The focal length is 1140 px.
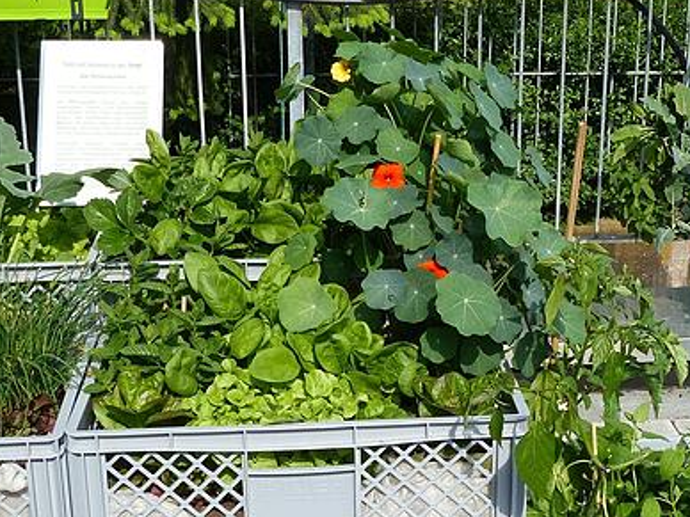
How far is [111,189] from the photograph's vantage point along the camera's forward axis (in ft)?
9.85

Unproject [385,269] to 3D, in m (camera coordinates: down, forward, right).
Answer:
(0.02, 2.44, 0.09)

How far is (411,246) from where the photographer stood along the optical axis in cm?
227

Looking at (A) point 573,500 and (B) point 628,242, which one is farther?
(B) point 628,242

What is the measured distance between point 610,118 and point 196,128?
2332 mm

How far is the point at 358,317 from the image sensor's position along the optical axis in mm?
2402

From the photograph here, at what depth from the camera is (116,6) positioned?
15.9 ft

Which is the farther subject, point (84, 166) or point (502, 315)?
point (84, 166)

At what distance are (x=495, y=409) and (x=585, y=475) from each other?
0.41 meters

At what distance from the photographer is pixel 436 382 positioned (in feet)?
7.09

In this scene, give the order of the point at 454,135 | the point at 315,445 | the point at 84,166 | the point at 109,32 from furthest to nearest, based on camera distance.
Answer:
the point at 109,32, the point at 84,166, the point at 454,135, the point at 315,445

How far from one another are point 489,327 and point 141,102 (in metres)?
1.56

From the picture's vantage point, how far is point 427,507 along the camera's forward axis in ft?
6.84

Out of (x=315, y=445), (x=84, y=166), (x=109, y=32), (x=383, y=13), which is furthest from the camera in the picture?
(x=383, y=13)

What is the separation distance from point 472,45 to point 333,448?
17.0ft

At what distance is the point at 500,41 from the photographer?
22.7ft

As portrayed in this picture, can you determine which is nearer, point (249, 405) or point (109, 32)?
point (249, 405)

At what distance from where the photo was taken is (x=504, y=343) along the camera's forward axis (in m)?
2.26

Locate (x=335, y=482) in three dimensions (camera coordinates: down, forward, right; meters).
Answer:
(0.39, 2.00, -0.02)

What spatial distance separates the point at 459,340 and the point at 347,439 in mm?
376

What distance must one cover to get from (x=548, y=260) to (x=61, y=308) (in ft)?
3.33

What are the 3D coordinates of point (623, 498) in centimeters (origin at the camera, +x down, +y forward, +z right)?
(50, 237, 57)

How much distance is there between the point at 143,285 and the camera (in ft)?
8.09
